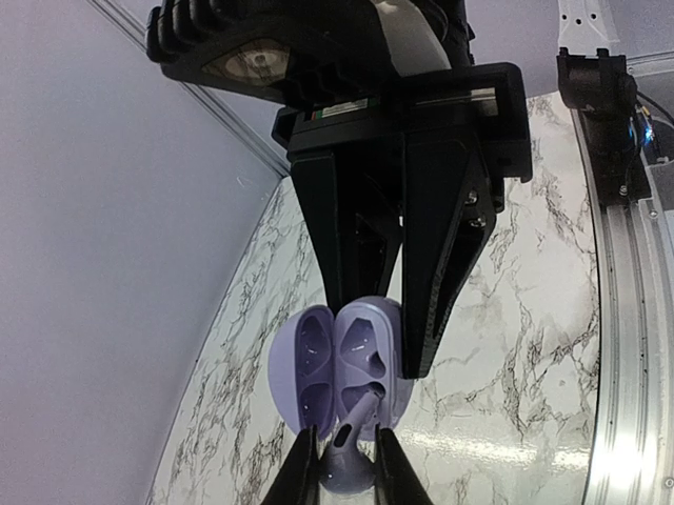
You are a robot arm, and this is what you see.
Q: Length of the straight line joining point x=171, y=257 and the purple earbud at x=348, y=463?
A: 28.8 in
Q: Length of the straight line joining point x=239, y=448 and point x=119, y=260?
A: 17.1 in
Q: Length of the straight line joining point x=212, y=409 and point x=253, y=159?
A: 24.6 in
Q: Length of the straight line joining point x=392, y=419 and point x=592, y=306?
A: 11.8 in
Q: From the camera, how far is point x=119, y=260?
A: 24.4 in
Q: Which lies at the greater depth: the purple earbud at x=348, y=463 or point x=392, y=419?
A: Point x=392, y=419
